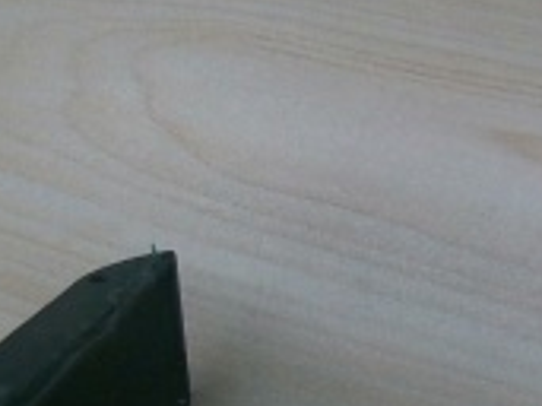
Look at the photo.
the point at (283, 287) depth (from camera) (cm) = 11
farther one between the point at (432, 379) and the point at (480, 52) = point at (480, 52)
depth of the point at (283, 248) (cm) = 11
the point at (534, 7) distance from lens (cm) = 13
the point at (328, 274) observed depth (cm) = 11
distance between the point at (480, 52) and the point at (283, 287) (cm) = 6
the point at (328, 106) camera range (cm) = 13
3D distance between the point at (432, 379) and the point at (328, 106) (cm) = 5
